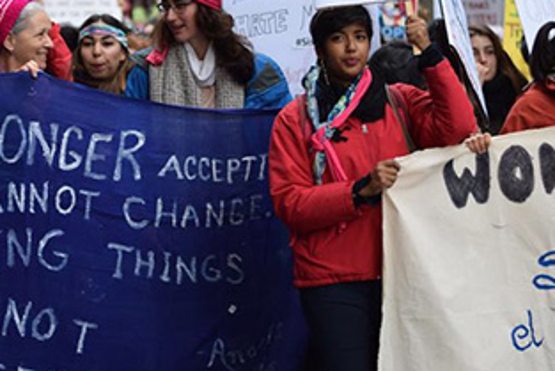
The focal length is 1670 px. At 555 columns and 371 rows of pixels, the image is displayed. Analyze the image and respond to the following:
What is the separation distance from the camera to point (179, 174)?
5923 mm

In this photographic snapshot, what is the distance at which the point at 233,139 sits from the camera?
19.8 ft

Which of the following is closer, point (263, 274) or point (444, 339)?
point (444, 339)

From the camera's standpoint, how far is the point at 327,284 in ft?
17.0

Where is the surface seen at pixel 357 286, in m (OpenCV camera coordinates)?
(0.25, 0.31, 5.22)

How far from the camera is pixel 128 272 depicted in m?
5.79

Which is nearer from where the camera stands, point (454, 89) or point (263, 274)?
point (454, 89)

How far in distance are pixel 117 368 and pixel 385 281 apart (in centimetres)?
111

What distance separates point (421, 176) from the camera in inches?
204

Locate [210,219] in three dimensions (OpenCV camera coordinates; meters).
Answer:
(-0.24, 0.12, 5.97)

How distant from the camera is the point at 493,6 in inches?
508

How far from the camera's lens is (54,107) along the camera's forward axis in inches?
224

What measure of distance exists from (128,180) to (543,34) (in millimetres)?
1508

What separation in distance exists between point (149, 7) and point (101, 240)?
17762 mm

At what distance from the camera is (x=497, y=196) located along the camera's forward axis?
17.3 feet

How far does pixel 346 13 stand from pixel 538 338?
118 centimetres

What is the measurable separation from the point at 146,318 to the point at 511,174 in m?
1.40

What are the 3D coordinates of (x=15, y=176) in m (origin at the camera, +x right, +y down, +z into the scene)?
(-0.89, -0.03, 5.64)

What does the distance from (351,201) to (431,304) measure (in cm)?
42

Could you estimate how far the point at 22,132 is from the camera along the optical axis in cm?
565
